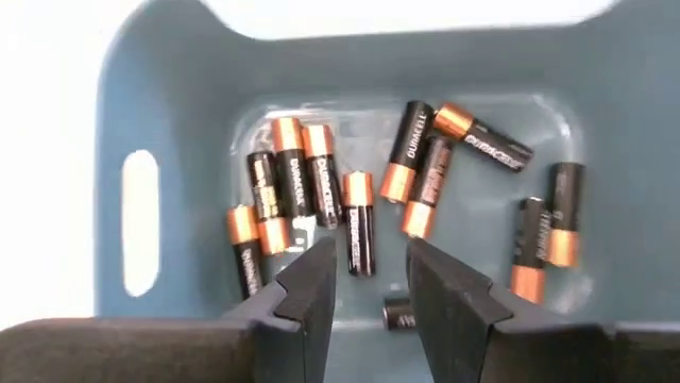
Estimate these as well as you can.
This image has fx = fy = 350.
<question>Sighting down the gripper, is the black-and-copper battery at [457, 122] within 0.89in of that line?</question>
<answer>No</answer>
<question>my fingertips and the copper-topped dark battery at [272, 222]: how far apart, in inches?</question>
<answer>2.8</answer>
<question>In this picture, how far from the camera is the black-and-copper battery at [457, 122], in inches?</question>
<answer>6.5</answer>
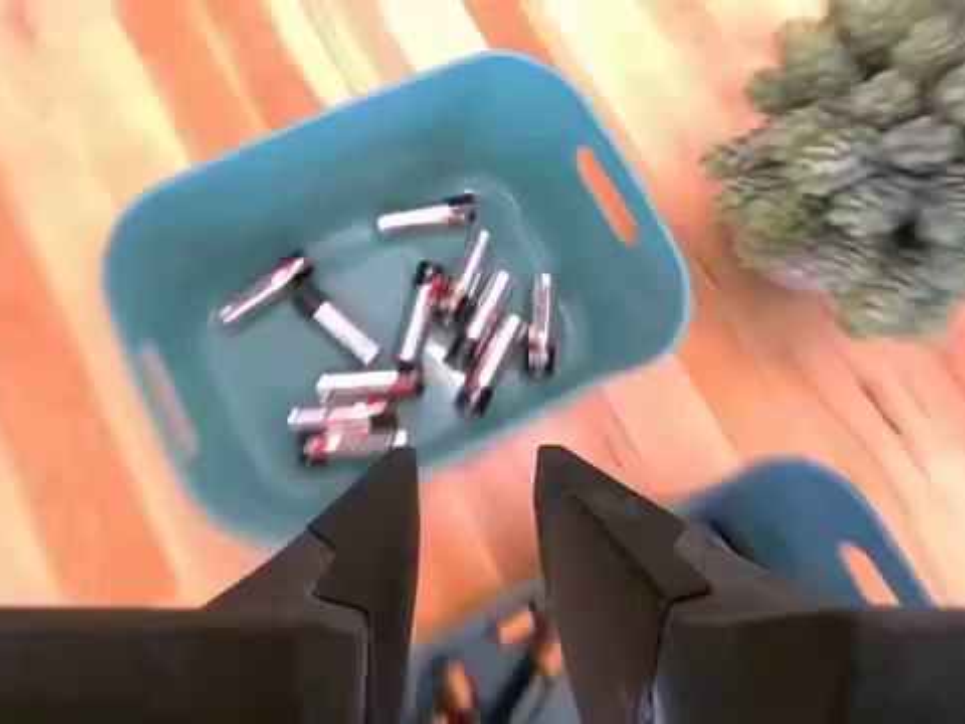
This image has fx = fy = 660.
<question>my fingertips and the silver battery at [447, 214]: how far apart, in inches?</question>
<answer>9.2</answer>
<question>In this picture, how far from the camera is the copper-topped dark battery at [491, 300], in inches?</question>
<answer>12.6</answer>
